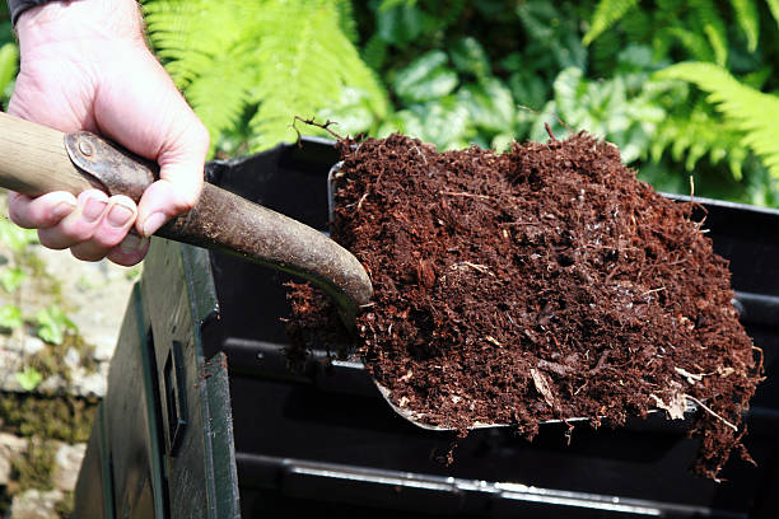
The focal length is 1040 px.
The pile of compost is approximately 212mm in width.
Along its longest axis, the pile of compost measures 318mm.
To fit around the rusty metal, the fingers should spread 34mm.
